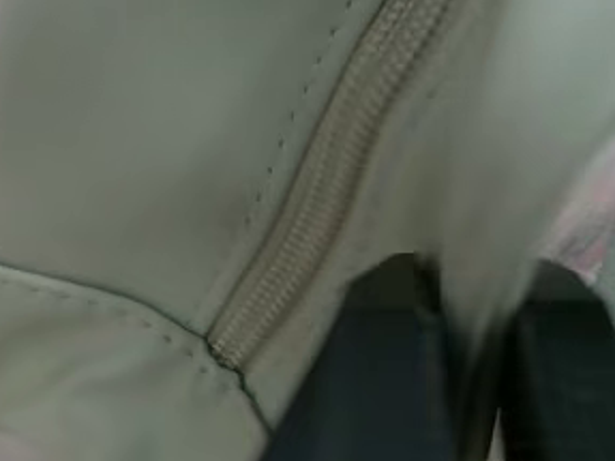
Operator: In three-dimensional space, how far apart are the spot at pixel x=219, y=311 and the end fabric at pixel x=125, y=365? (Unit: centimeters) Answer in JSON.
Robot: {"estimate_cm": 2.1}
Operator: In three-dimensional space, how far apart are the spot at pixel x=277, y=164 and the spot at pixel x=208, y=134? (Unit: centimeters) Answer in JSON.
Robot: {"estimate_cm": 1.0}
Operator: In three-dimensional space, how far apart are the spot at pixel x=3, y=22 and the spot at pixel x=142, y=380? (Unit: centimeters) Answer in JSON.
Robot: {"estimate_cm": 5.7}
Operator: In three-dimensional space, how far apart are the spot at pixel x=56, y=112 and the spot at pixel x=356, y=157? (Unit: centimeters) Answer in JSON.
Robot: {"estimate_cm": 4.6}
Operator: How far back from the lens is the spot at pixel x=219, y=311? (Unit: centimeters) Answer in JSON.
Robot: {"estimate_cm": 12.6}
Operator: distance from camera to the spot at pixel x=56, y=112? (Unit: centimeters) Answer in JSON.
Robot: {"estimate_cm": 12.4}
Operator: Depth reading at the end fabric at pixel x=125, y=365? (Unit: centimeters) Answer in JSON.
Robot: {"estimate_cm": 13.7}
